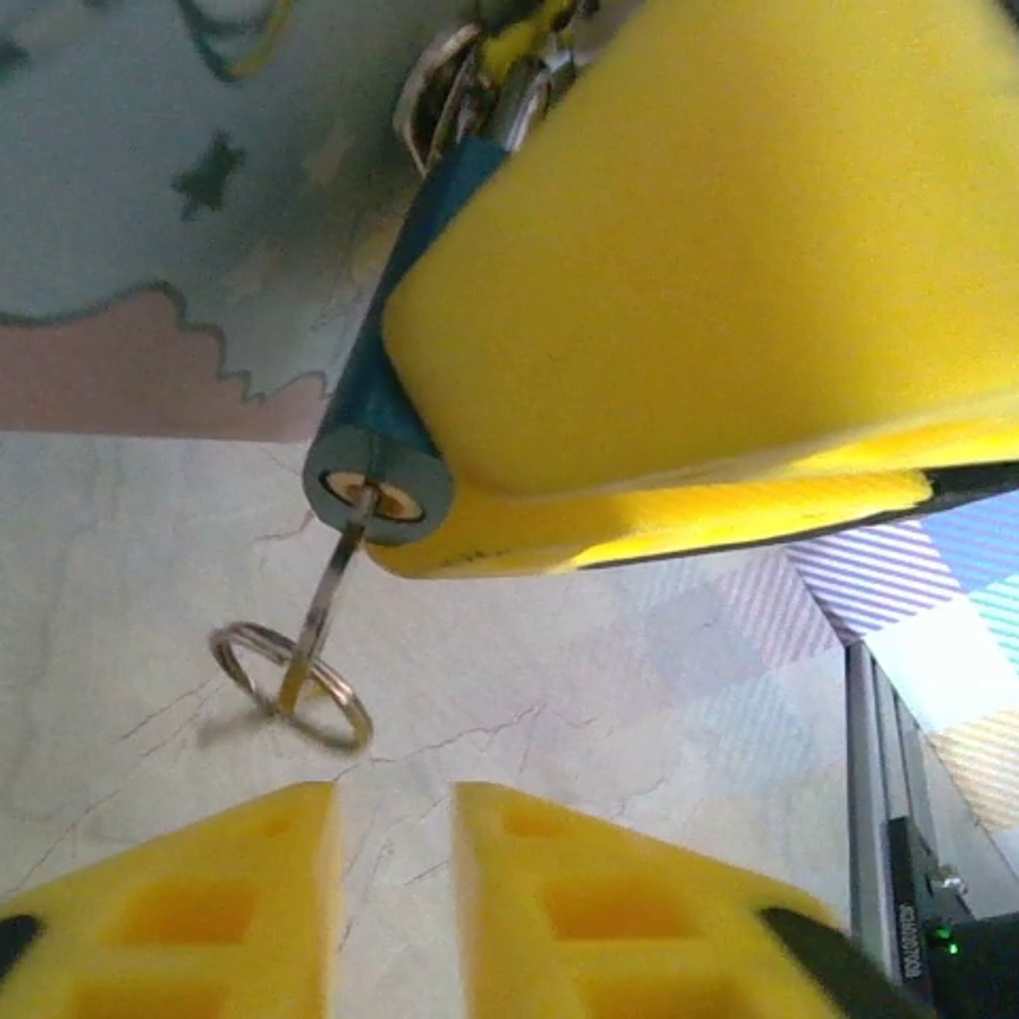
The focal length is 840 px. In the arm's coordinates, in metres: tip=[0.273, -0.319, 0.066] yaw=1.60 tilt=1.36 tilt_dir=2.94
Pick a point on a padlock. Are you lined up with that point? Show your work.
Padlock: at (378, 455)
Spot straight below the gripper: (141, 938)
Gap right in the image ≈ -0.039 m (measured parallel to the ground, though from here the point appears right of the landing spot)
Gap up in the image ≈ 0.002 m
Image right, in the arm's axes = (cos(yaw), sin(yaw)) = (cos(1.60), sin(1.60)) = (-0.029, 1.000)
Image up, in the arm's axes = (-sin(yaw), cos(yaw)) = (-1.000, -0.029)
Move = gap right × image right + gap up × image up = -0.039 × (-0.029, 1.000) + 0.002 × (-1.000, -0.029) = (-0.001, -0.039) m
New position = tip + move = (0.273, -0.319) + (-0.001, -0.039) = (0.272, -0.358) m
Length of the move = √((-0.001)² + (-0.039)²) = 0.039 m
Lined up (within 0.02 m)? 0.039 ≥ 0.02, so no
